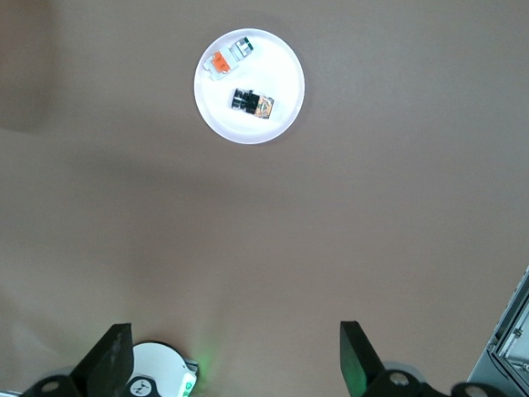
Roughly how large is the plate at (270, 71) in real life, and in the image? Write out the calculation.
Actual span ≈ 18.4 cm
Edge pixels: (249, 28), (249, 143)
Span in pixels = 143 - 28 = 115 px
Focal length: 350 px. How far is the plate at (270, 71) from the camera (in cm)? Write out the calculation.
Depth = focal length × actual span / span in pixels = 350 × 18.4 / 115 = 56.0 cm
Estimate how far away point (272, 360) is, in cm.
76.3
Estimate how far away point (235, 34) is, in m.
0.56
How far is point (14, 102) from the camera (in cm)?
61.9
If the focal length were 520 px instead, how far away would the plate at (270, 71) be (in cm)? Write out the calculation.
Depth = focal length × actual span / span in pixels = 520 × 18.4 / 115 = 83.2 cm
